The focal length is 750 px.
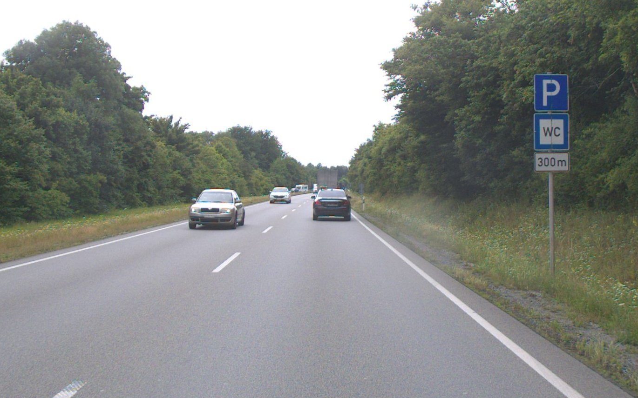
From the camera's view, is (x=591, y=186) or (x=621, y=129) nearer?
(x=621, y=129)

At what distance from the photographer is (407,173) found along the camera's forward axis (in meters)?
62.8

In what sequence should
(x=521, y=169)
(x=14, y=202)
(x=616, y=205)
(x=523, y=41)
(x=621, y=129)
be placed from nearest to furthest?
(x=621, y=129), (x=616, y=205), (x=523, y=41), (x=521, y=169), (x=14, y=202)

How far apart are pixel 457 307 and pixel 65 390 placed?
215 inches

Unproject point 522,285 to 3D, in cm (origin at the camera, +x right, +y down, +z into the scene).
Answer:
(329, 133, 1212)

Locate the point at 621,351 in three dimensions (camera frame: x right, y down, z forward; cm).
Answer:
(303, 146, 750)

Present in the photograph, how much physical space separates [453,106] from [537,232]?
44.4ft

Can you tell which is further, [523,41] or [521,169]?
[521,169]

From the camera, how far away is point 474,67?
28.1 metres

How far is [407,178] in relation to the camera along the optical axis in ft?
203

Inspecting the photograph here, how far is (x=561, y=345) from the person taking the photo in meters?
7.39

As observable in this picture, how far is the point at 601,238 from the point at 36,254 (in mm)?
12707

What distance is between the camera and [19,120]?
130ft

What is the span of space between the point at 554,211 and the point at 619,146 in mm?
5319

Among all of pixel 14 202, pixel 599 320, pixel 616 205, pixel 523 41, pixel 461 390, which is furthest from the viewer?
pixel 14 202

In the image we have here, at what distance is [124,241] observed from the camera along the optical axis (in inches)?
849

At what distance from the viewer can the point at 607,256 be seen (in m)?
15.8

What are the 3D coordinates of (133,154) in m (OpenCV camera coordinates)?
(-15.37, -3.55, 62.80)

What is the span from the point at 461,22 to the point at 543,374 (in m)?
27.9

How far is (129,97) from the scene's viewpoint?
68.5 meters

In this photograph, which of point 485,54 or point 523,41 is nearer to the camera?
point 523,41

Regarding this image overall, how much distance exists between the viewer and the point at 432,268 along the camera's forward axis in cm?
1463

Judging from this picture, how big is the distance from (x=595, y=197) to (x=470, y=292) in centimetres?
1079
